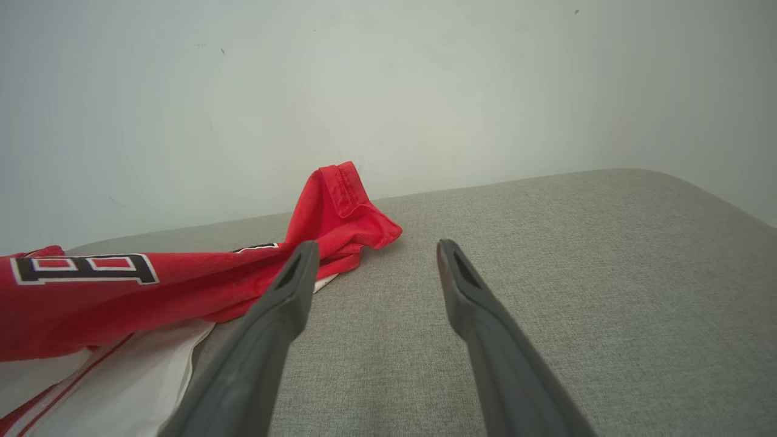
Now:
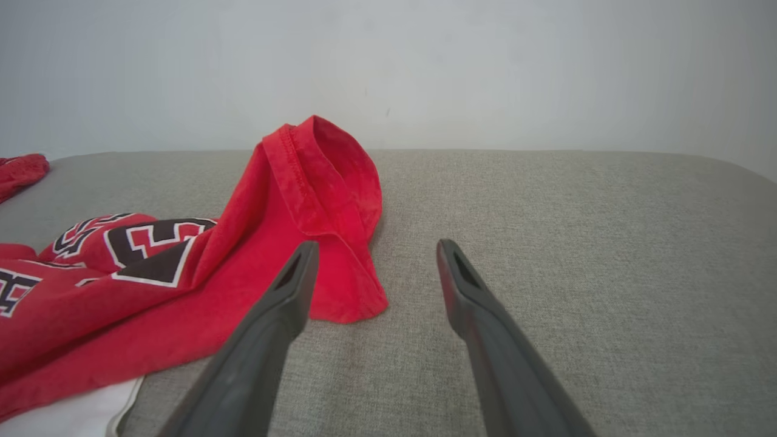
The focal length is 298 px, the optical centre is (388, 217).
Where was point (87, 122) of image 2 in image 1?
[91, 214]
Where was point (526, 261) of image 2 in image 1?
[473, 266]
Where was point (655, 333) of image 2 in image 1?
[571, 300]
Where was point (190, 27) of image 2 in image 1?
[187, 124]
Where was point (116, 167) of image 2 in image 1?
[129, 247]
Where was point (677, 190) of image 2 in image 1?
[592, 197]
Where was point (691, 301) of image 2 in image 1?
[599, 275]
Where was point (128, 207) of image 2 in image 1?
hidden
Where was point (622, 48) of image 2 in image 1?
[537, 96]
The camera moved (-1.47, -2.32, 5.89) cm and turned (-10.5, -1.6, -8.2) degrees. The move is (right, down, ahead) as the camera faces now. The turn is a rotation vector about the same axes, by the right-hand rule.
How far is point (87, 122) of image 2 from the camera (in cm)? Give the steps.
In image 1: (91, 214)
Lens distortion: too large to triangulate
Estimated depth ≈ 56.6 cm
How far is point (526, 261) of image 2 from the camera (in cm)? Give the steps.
In image 1: (473, 266)
Lens distortion: small
Without the rotation = (473, 266) rotated by (10.5, 1.6, 8.2) degrees = (477, 223)
Parallax in x = 477 - 526 = -49 px
Pixels from centre = 477 - 388 = 89 px
Depth = (focal length * move right - pixels from centre * move ahead) / parallax = (298 * (-1.47) - 89 * 5.89) / (-49) = (-438.06 - 524.21) / (-49) = -962.27 / (-49) = 19.6 cm
